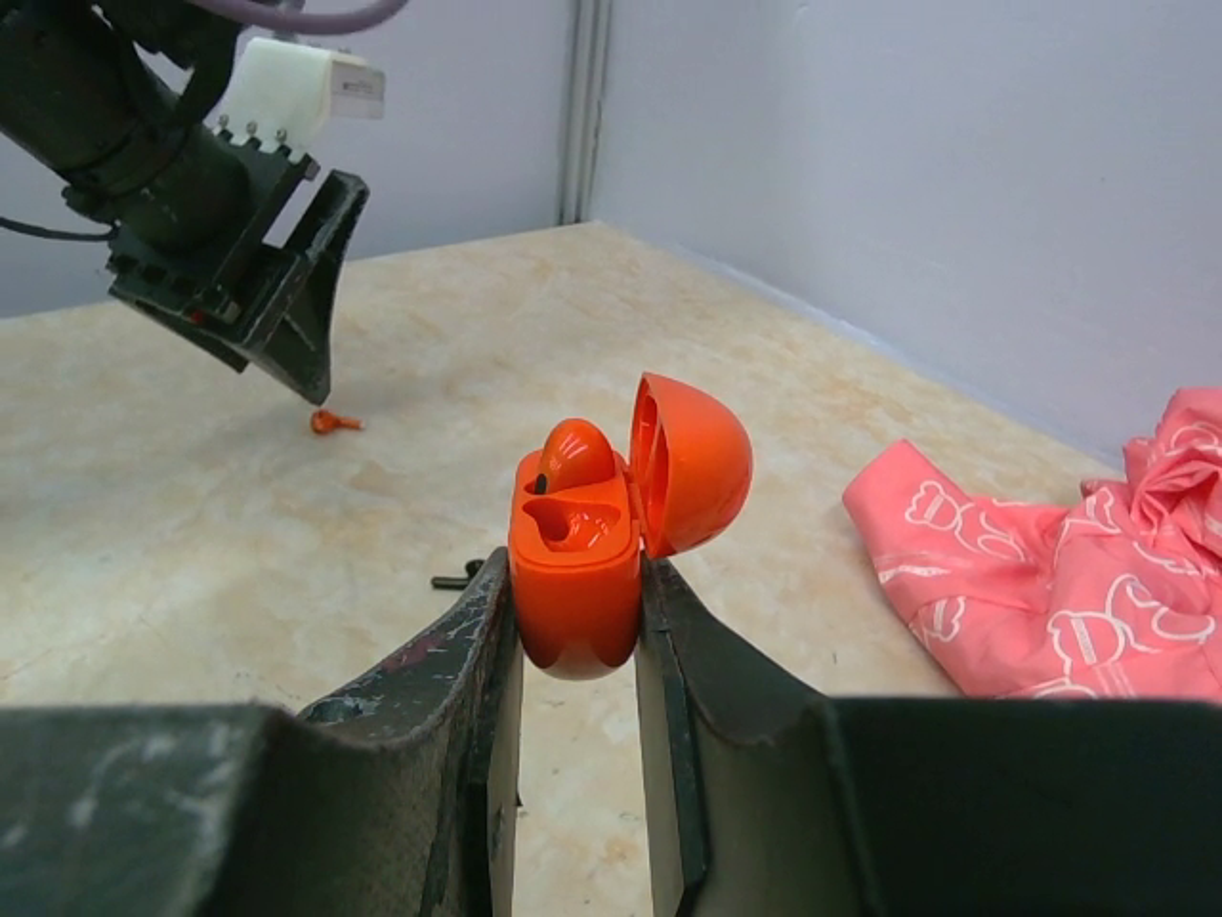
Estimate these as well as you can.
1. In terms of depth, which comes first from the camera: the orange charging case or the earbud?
orange charging case
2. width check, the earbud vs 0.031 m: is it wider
nope
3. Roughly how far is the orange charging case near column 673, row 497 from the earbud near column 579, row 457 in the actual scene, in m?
0.030
